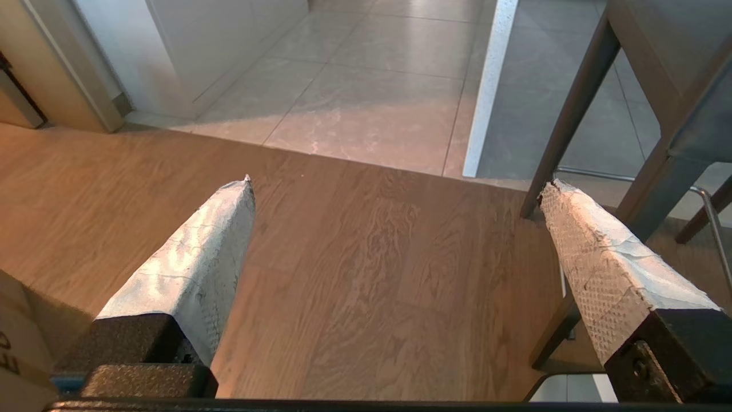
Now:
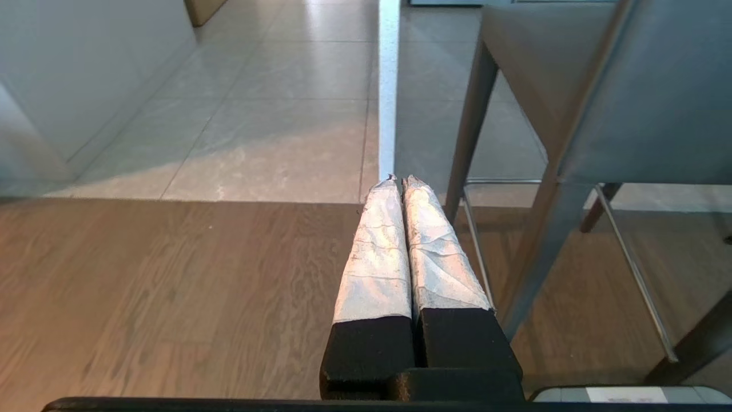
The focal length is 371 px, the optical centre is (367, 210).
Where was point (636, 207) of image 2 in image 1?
out of view
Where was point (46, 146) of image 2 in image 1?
[179, 85]
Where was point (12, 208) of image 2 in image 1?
[146, 135]
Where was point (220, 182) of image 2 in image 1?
[315, 137]
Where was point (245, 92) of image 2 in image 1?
[346, 59]
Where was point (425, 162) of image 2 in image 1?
[513, 146]
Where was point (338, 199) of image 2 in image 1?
[423, 170]
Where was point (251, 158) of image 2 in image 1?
[345, 120]
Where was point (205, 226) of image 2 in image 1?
[298, 174]
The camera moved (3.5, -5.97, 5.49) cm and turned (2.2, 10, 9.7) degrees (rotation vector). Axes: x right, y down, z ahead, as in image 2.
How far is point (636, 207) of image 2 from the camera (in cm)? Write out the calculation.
Same point in image 1: out of view, so can't triangulate
Depth by eye ≈ 105.1 cm
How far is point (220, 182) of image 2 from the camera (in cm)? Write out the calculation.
Same point in image 1: (315, 137)
Lens distortion: small
Without the rotation = (315, 137) rotated by (-2.2, -10, -9.7) degrees = (236, 165)
Parallax in y = 165 - 182 = -17 px
Pixels from centre = 165 - 210 = -45 px
Depth = (focal length × move down - pixels from centre × move ahead) / parallax = (371 × (-5.97) - (-45) × 5.49) / (-17) = (-2214.87 - (-247.05)) / (-17) = -1967.82 / (-17) = 115.8 cm
